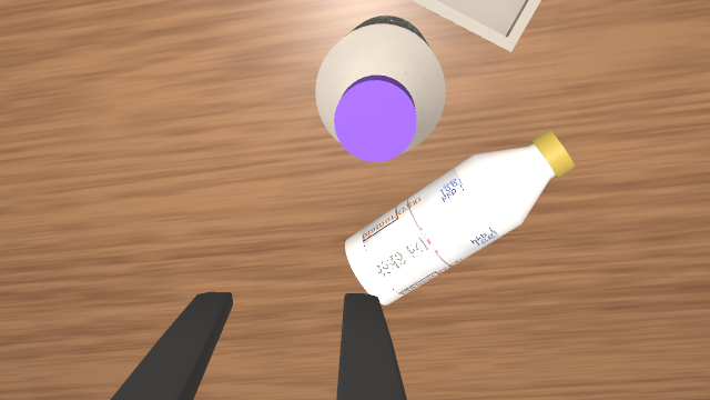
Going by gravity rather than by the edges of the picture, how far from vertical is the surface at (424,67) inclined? 25°
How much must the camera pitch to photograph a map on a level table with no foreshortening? 22°
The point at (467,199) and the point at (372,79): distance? 6.7 inches
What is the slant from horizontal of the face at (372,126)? 0°
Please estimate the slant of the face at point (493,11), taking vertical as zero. 90°
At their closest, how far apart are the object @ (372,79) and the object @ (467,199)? 2.1 inches
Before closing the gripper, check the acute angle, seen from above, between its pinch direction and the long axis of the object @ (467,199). 37°
